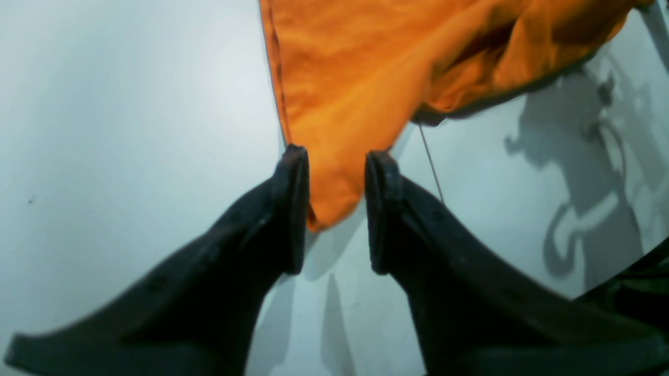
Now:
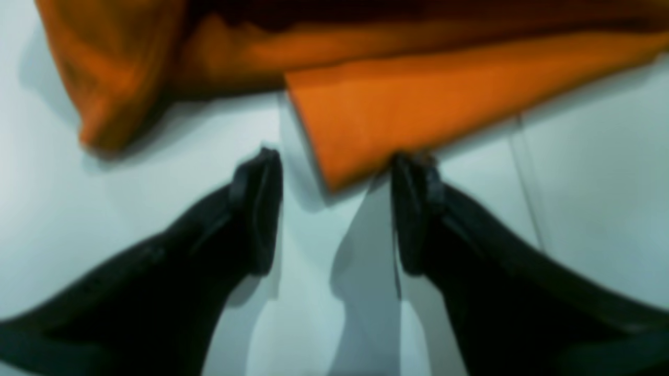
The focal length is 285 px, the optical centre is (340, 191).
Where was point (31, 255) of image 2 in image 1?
[72, 104]
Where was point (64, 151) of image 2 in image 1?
[101, 35]
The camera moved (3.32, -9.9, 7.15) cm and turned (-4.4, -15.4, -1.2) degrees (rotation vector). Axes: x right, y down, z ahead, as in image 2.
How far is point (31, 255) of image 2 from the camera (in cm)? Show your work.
Match in image 1: (72, 104)
Lens distortion: too large to triangulate
Depth by eye ≈ 12.8 cm
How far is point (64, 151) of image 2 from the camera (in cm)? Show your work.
Match in image 1: (101, 35)
Lens distortion: small
With the camera's turn undone = (101, 35) rotated by (4.4, 15.4, 1.2) degrees = (206, 30)
Parallax in x = 206 − 64 = 142 px
Pixels from centre = 206 − 340 = -134 px
Depth = (focal length × move right − pixels from centre × move ahead) ÷ parallax = (285 × 3.32 − (-134) × 7.15) ÷ 142 = (946.2 − (-958.1)) ÷ 142 = 1904.3 ÷ 142 = 13.4 cm
